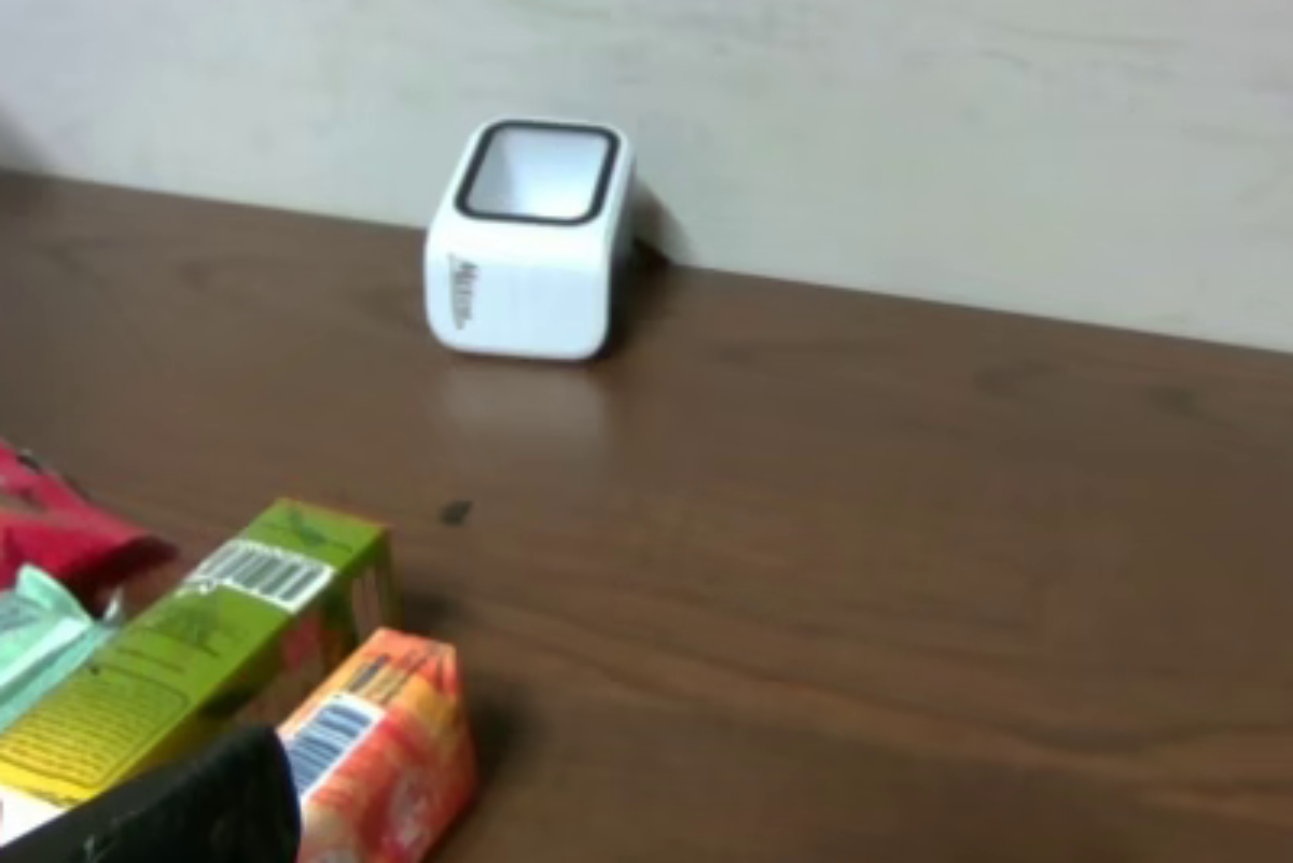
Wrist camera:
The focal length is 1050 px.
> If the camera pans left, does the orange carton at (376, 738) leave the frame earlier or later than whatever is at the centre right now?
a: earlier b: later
b: later
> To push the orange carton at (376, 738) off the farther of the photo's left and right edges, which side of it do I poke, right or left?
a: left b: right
a: left
